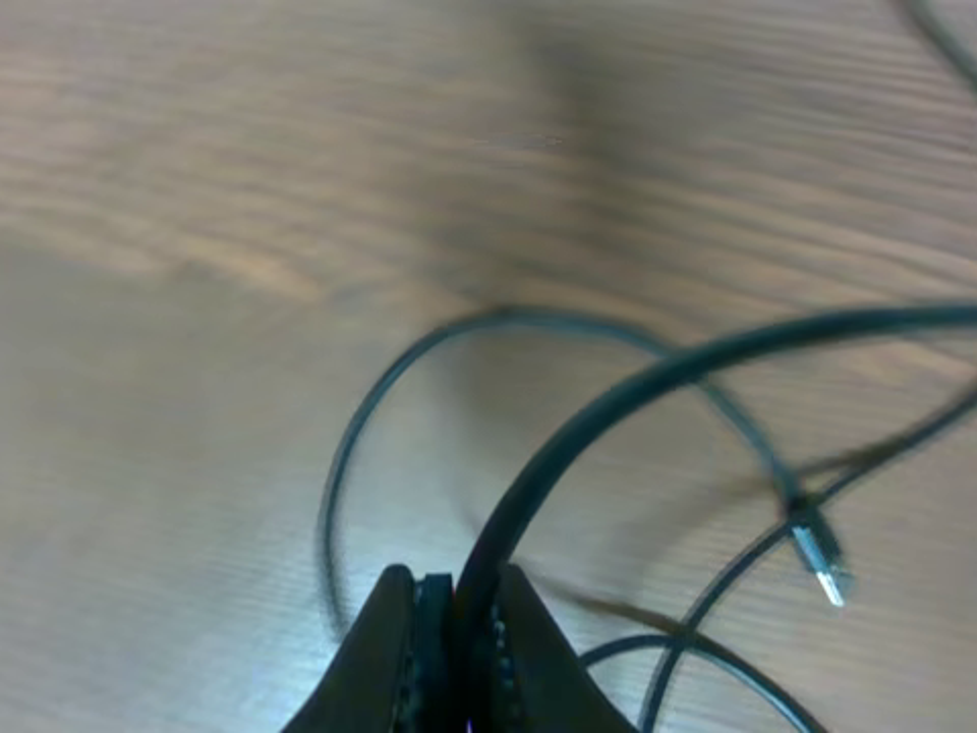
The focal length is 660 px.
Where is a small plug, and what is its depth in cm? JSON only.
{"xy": [811, 532], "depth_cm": 22.6}
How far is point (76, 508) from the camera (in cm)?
24.1
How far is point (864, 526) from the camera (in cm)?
22.6
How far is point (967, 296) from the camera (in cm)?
23.3
